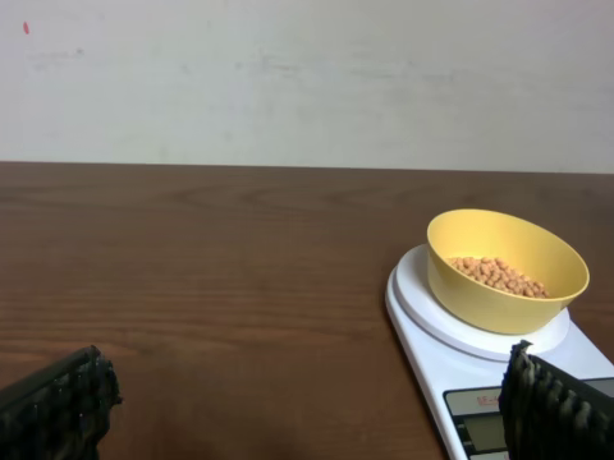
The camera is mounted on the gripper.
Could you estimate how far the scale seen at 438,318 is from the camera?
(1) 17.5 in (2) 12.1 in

2

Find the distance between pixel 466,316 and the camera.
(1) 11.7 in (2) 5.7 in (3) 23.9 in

1

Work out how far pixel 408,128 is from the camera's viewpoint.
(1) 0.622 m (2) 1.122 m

1

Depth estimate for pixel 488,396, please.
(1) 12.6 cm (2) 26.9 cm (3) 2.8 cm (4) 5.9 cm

2

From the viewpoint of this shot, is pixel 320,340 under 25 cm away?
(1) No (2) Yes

1

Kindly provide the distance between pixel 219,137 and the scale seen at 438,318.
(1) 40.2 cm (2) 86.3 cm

1

